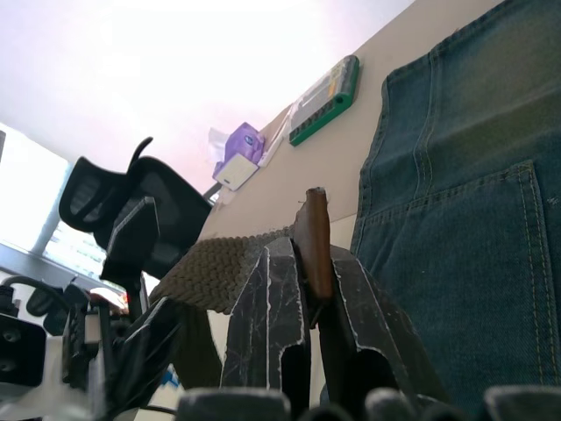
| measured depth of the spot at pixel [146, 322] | 6.5 inches |
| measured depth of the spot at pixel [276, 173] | 24.5 inches |
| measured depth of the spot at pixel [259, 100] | 39.7 inches |
